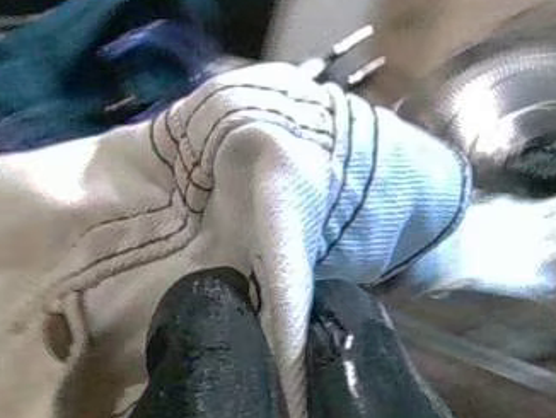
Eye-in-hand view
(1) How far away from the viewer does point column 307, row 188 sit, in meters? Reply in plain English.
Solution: Point column 307, row 188 appears at a camera distance of 0.092 meters.
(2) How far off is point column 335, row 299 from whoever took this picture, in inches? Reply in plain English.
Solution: The distance between the lens and point column 335, row 299 is 3.2 inches.
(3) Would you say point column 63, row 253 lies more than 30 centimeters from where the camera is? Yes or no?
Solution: no
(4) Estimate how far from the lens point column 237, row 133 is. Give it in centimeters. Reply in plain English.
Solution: Point column 237, row 133 appears at a camera distance of 9.7 centimeters.
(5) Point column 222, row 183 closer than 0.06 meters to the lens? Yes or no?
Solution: no
